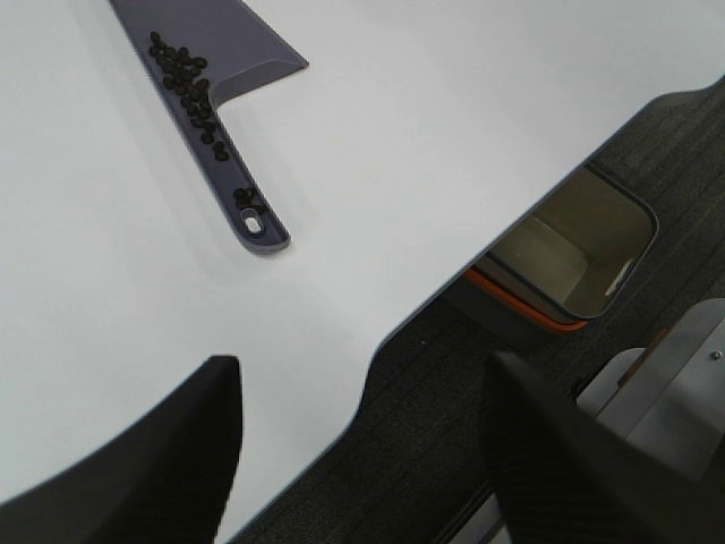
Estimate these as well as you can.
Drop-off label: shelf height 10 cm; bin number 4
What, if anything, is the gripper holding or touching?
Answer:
Nothing
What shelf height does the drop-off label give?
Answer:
10 cm
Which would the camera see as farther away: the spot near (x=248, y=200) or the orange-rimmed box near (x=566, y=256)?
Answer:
orange-rimmed box
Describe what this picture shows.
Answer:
A dark scoop or dustpan holding small dark beans lies on a white table, with blurry gripper fingers in the foreground and an open container on the dark floor beyond the table's edge.
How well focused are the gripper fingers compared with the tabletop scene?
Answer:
The dark gripper fingers are blurry, while the tabletop scene is noticeably sharper.
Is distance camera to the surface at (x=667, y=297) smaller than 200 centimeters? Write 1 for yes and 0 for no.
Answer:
1
